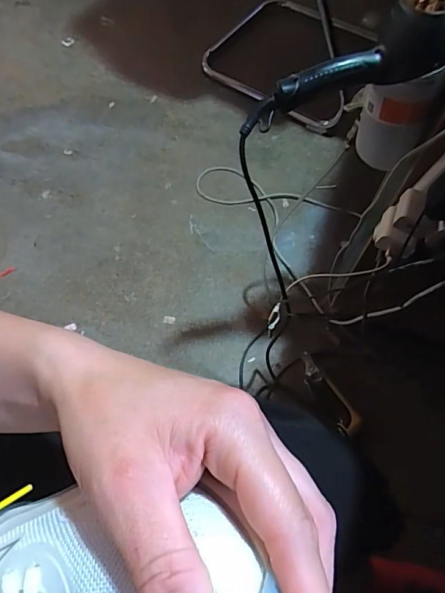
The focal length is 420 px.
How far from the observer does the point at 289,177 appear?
1.215 metres

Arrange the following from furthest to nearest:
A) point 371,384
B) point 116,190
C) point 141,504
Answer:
point 116,190, point 371,384, point 141,504

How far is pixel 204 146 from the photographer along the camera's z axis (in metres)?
1.261

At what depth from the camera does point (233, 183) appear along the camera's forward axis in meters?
1.190

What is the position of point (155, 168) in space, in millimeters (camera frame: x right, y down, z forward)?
(-197, -379, 1224)

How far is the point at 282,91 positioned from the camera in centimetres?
50.2

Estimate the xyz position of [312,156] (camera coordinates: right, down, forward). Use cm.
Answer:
(27.2, -42.5, 125.8)

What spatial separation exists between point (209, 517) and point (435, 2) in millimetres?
531

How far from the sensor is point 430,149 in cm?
50.1

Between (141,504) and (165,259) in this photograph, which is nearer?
(141,504)

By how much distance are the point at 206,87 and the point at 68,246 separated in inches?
33.34

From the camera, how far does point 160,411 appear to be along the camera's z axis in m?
0.162

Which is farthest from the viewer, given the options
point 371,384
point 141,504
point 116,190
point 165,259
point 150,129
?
point 150,129

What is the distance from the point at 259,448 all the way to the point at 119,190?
113.2cm

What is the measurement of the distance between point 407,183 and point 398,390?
0.525m

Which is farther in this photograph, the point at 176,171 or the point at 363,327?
the point at 176,171

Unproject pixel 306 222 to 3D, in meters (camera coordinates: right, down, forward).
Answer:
(0.230, -0.203, 1.136)

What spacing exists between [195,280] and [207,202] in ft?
0.861

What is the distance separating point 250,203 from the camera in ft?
3.797

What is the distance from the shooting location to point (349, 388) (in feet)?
3.121

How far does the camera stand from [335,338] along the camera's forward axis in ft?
3.199

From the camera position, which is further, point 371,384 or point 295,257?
point 295,257

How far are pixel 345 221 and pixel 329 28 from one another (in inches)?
33.37
